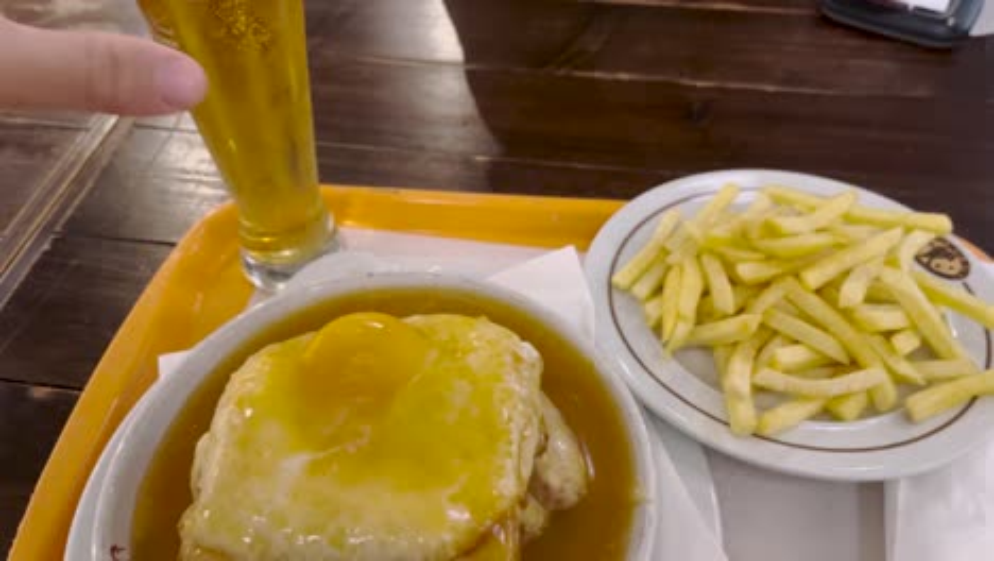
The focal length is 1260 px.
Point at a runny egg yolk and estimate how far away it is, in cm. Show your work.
Position in the image: (353, 377)
Opposite edges: (300, 436), (404, 324)
Span in the image = √((404 − 300)² + (436 − 324)²) = 153 px
Real span ≈ 4.7 cm
Depth = focal length × real span ÷ span in the image = 1260 × 4.7 ÷ 153 = 38.7 cm
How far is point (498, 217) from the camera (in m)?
0.553
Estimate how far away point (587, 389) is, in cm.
42.4
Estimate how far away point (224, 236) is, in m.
0.548
